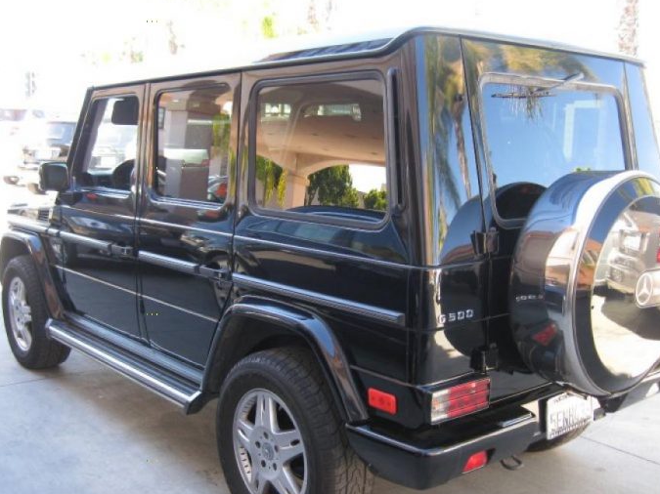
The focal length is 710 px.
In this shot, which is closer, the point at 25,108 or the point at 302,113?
the point at 302,113

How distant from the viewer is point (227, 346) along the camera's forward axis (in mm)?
3116

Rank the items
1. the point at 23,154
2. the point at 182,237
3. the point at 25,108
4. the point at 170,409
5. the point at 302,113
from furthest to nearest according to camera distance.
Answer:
the point at 25,108 > the point at 23,154 > the point at 170,409 > the point at 182,237 > the point at 302,113

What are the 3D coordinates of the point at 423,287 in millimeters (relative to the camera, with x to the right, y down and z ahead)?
(315, 136, 2363)

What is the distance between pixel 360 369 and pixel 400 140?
84 centimetres

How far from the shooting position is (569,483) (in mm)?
3525

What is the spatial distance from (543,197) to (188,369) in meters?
1.95

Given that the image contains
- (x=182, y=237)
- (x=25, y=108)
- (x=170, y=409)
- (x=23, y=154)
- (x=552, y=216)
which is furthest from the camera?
(x=25, y=108)

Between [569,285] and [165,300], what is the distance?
210 cm

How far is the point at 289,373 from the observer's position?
108 inches

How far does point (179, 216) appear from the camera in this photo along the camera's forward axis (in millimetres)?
3489

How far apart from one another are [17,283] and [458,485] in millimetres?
3348

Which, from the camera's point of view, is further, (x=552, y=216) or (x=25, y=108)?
(x=25, y=108)

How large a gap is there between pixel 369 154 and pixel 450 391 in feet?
3.02

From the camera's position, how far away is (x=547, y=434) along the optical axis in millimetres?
2716

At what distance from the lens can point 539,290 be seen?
2451 mm

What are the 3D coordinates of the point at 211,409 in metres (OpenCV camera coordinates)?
(-0.75, 1.03, 4.44)

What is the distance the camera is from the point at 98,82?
4.24 m

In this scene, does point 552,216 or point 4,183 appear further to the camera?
point 4,183

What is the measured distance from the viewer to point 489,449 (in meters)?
2.49

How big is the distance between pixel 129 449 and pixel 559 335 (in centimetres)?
251

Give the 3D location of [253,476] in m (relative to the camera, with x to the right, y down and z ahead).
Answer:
(-0.33, 0.99, 3.02)

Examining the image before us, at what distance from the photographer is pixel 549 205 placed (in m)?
2.51
